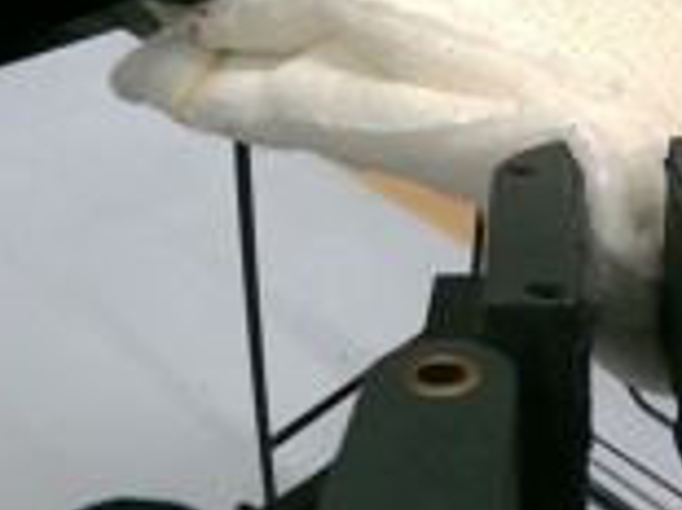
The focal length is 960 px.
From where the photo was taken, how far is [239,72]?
0.555ft

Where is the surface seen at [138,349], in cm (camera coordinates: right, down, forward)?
(-8.9, 4.2, 47.0)

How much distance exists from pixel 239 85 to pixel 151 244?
1.215 ft

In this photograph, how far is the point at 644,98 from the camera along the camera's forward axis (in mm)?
115

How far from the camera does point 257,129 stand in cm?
16.2

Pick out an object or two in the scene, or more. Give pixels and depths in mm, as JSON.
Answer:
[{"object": "cloth", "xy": [556, 28], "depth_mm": 125}]

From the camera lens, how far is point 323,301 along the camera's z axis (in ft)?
1.606

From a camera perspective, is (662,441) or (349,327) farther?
(349,327)

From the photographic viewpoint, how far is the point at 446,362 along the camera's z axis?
2.68 inches

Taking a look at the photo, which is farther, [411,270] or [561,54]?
[411,270]

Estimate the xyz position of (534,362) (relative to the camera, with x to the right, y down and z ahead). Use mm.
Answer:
(15, 8, 73)

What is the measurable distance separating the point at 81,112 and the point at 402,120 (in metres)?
0.530

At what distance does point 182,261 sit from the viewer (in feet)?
1.693

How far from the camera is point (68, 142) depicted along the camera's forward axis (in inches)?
23.73

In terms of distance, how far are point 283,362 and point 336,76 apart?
0.322 metres

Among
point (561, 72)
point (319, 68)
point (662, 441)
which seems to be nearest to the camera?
point (561, 72)

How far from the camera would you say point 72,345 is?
47.3 centimetres

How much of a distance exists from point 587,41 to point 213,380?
35.3 centimetres
